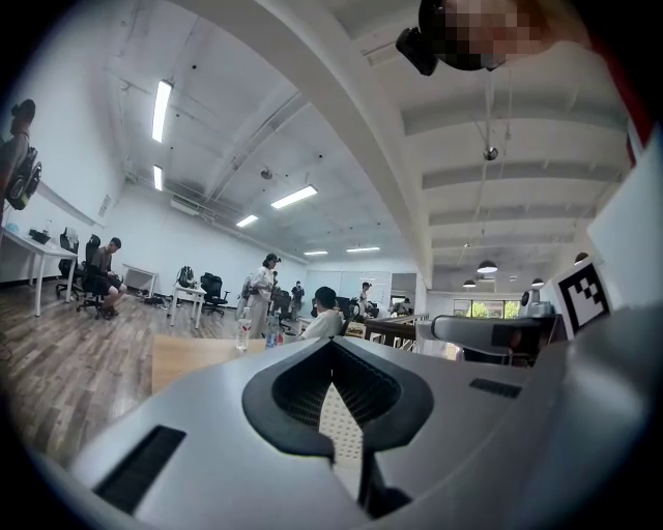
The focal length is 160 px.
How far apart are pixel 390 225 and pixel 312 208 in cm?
249.7

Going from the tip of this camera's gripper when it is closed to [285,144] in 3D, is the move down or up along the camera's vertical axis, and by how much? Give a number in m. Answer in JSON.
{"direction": "up", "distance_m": 2.220}

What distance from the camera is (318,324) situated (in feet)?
3.753

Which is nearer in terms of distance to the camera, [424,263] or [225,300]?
[424,263]

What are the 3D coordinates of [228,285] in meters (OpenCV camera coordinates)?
(-3.618, 0.830, 4.939)

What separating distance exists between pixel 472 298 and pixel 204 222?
34.491 feet

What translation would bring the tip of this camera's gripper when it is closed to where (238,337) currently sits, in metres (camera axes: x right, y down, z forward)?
(-0.494, 0.350, 0.600)

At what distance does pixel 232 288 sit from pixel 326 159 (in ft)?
16.676

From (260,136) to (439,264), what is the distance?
747.6cm

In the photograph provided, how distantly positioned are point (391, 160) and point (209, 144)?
3.403 meters

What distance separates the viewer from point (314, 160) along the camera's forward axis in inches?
110.71

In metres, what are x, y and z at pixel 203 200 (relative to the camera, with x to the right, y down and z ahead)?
(-3.960, -1.918, 3.905)

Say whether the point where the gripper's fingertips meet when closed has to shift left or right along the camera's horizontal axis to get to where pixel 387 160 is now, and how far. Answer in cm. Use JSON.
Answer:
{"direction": "right", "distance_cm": 42.8}

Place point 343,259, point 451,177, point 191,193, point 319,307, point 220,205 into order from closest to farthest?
point 319,307 < point 451,177 < point 191,193 < point 220,205 < point 343,259

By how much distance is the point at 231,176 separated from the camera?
3.086 metres

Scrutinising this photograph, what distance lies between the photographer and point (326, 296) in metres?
1.345

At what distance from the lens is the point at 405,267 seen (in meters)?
5.167

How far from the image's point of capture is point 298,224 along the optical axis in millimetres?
5584

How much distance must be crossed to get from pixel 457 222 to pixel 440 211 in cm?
58.8

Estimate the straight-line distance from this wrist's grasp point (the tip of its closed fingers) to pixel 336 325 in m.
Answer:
1.183

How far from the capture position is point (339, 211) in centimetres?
451.0

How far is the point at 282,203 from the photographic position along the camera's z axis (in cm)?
297.4

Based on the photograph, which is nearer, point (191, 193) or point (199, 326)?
point (199, 326)

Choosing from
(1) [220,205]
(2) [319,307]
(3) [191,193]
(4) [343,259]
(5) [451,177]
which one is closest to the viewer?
(2) [319,307]

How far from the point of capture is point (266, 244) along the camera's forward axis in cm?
601.1

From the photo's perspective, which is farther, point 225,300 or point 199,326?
point 225,300

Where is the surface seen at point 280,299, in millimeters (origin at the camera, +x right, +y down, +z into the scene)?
(-1358, 1018, 4027)
